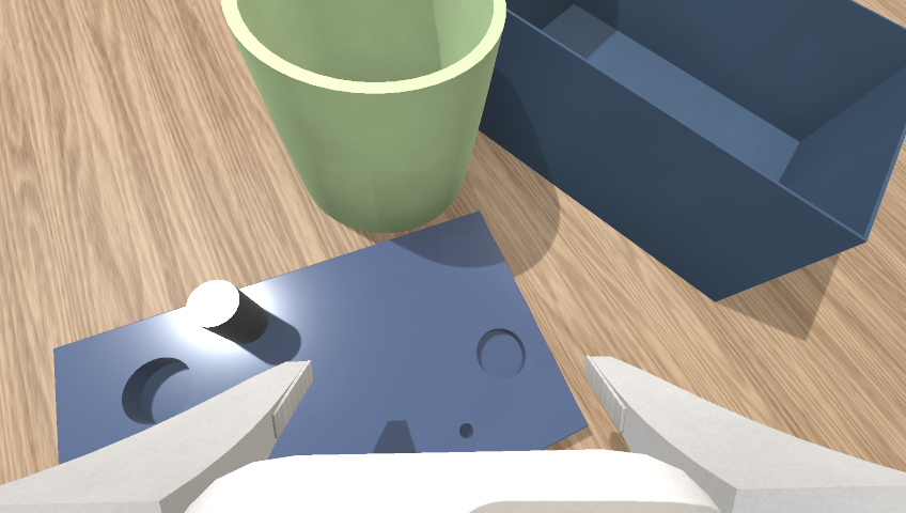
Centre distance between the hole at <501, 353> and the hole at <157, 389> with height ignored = 13.8 cm
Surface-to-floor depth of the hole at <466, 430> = 1.0 cm
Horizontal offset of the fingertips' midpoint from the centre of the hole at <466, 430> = 2.1 cm
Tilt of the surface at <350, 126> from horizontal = 90°
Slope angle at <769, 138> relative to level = 0°
